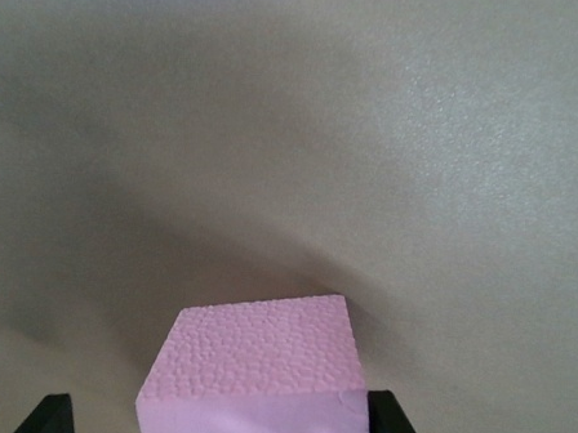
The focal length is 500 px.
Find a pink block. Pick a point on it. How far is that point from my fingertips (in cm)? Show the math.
Where the fingertips would meet: at (221, 398), depth ≈ 16.4 cm
Pink block: at (253, 414), depth ≈ 12.8 cm
Ahead = object depth - fingertip depth = 12.8 - 16.4 = -3.6 cm
Right of the fingertips ≈ 1.0 cm
Down from the fingertips ≈ -0.9 cm
Straight-line distance = √(ahead² + right² + down²) = √((-3.6)² + 1.0² + (-0.9)²) = 3.8 cm
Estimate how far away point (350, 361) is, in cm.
13.6
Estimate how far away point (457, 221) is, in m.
0.167
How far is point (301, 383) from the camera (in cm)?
12.9
